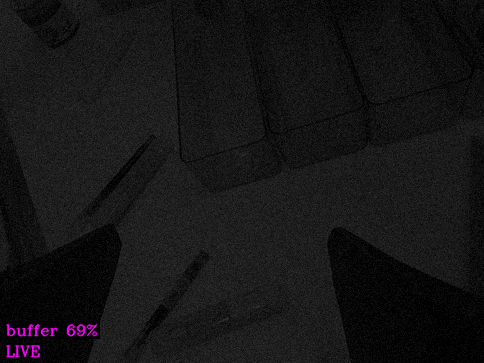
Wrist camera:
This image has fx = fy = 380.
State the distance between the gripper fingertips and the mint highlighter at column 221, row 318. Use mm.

172 millimeters.

